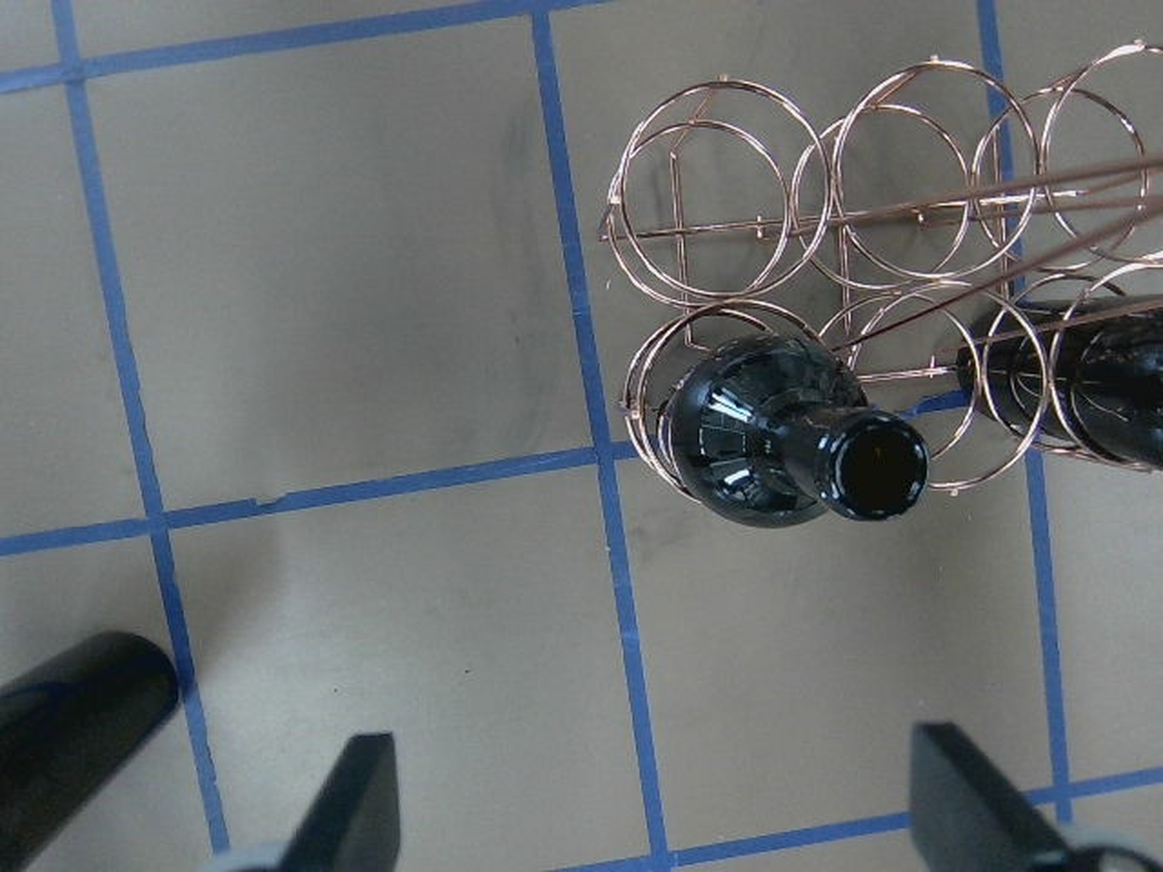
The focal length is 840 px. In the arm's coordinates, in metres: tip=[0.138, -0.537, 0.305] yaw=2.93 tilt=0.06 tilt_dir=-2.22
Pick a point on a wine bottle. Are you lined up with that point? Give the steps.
Wine bottle: pixel (773, 436)
Going straight down, the gripper lands at: (595, 522)
Offset right in the picture ≈ 0.050 m
Offset up in the picture ≈ 0.055 m
Picture right, in the arm's axes = (cos(yaw), sin(yaw)) = (cos(2.93), sin(2.93)) = (-0.978, 0.210)
Picture up, in the arm's axes = (-sin(yaw), cos(yaw)) = (-0.210, -0.978)
Move = offset right * picture right + offset up * picture up = 0.050 * (-0.978, 0.210) + 0.055 * (-0.210, -0.978) = (-0.060, -0.043) m
New position = tip + move = (0.138, -0.537) + (-0.060, -0.043) = (0.078, -0.580) m
Distance to move = sqrt((-0.060)^2 + (-0.043)^2) = 0.074 m
Lined up (within 0.02 m)? 0.074 >= 0.02, so no
